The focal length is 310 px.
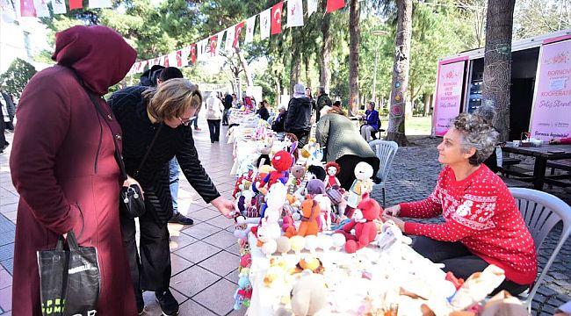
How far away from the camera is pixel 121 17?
15.5 meters

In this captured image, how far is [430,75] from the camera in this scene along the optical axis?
71.9 feet

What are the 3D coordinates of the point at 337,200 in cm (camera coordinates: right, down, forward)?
(29, 24, 172)

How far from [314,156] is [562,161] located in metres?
3.83

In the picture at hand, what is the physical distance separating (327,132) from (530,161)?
6578 mm

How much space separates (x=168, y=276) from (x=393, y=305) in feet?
5.20

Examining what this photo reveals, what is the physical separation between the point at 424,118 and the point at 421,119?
3382mm

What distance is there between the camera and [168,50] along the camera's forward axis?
17.2m

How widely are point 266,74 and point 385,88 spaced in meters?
20.0

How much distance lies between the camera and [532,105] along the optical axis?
7523mm

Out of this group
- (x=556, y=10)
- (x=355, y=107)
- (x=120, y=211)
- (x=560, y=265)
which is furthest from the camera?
(x=556, y=10)

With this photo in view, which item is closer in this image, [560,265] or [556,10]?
[560,265]

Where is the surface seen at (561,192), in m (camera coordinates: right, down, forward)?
(4.17, 0.52, 4.61)

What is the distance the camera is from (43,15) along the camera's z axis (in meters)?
5.44

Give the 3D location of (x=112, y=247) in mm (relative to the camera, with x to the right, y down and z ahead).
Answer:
(-759, 394, 1339)

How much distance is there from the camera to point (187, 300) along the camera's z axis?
2182 mm

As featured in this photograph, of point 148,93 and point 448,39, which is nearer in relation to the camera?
point 148,93

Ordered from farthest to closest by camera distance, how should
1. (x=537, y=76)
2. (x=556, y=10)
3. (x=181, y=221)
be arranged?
(x=556, y=10) → (x=537, y=76) → (x=181, y=221)

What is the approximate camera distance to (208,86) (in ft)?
127

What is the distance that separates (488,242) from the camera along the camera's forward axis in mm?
1566

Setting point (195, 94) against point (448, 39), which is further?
point (448, 39)

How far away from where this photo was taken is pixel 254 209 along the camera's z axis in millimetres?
1804

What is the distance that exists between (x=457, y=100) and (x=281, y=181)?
983cm
